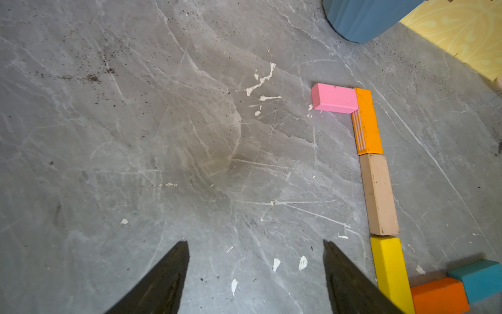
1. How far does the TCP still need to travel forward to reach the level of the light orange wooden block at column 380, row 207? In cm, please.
9.3 cm
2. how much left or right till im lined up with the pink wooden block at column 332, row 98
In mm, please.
101 mm right
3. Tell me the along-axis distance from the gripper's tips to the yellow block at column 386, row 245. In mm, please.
67 mm
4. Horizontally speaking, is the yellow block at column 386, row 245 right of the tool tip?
Yes
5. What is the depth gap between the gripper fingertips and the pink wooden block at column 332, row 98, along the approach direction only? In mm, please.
164 mm
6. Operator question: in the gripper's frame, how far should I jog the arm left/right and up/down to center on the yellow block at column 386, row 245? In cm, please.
14.8 cm right, then 8.7 cm down
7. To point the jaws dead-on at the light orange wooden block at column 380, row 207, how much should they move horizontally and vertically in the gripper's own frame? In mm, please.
150 mm right, then 59 mm down
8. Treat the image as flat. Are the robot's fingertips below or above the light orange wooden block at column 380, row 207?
Below
